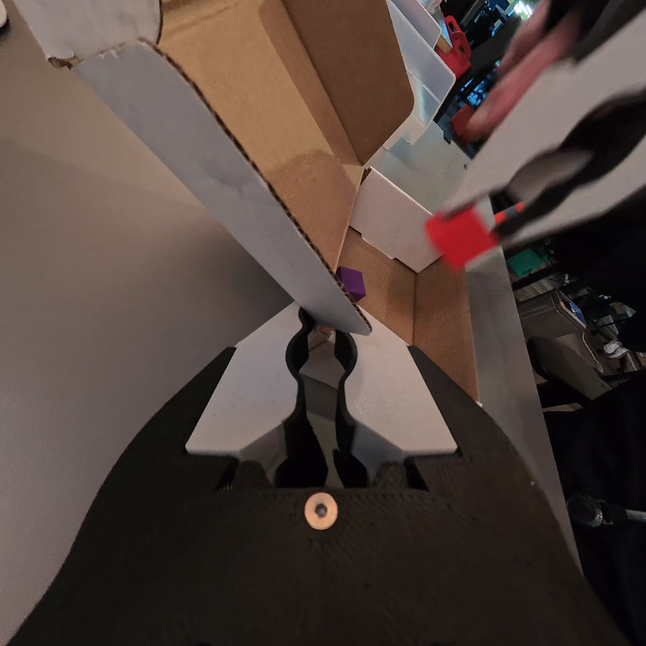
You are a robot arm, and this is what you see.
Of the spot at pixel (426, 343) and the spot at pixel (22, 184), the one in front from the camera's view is the spot at pixel (22, 184).
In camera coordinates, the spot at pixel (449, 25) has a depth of 71.9 in.
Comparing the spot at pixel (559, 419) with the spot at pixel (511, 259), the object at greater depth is the spot at pixel (511, 259).
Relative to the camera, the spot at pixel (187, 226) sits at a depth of 6.5 in.
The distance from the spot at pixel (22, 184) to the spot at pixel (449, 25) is 108.9 in.
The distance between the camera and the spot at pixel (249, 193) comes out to 2.4 in.
